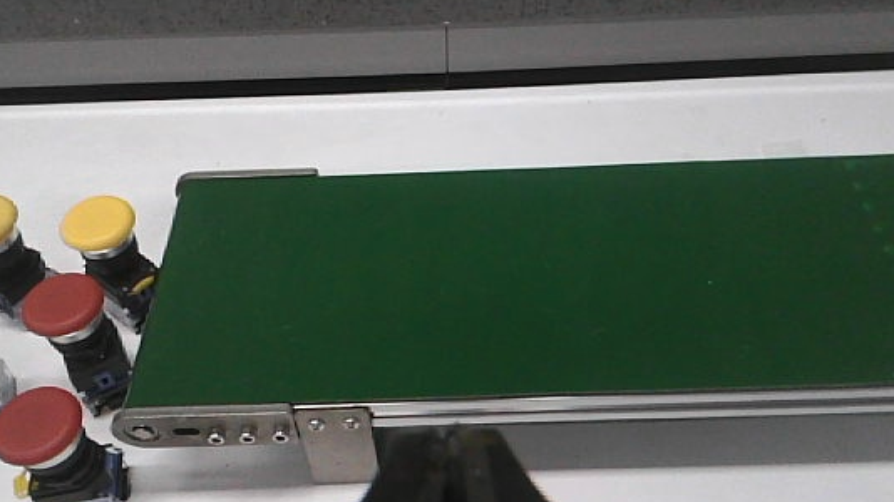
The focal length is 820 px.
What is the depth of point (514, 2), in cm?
55.9
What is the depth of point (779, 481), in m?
0.41
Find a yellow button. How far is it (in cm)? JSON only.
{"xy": [99, 221], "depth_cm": 43.3}
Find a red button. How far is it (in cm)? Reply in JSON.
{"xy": [41, 422], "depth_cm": 35.7}
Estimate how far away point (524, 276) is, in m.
0.41
